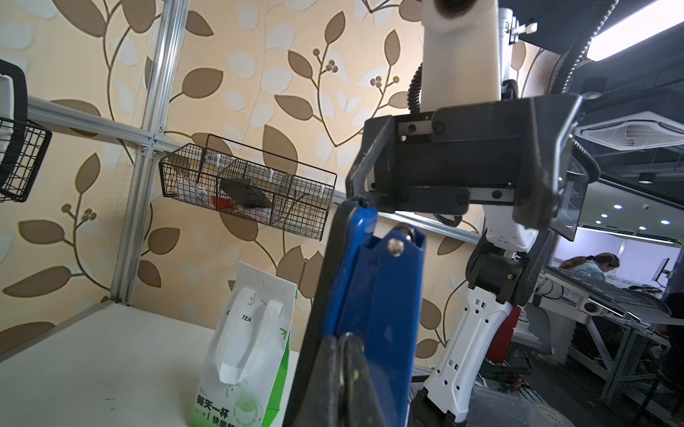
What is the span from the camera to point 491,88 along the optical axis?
0.527 ft

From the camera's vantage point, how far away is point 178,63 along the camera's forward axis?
2.079 feet

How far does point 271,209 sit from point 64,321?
1.668 feet

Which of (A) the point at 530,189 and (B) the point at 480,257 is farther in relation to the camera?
(B) the point at 480,257

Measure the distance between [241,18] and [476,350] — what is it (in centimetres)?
88.6

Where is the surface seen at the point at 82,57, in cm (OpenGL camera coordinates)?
(-48.5, 27.3, -44.7)

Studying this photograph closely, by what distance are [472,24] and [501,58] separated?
5.5 cm

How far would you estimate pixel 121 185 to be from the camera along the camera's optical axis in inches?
23.49

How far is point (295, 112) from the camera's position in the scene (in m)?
0.653

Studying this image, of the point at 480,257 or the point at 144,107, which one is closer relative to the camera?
the point at 480,257

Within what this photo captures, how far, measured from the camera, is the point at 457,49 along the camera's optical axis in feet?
0.527

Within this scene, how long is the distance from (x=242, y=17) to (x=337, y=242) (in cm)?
76.9

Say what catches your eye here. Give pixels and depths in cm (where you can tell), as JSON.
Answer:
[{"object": "green-and-white bag", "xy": [255, 355], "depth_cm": 38.0}, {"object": "stapler", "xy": [378, 295]}]

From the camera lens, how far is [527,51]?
661mm

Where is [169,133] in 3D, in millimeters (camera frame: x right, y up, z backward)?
(-465, 202, -645)

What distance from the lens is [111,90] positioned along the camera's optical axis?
51.6 cm

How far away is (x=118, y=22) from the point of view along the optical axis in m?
0.496

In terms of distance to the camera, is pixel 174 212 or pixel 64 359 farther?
pixel 174 212
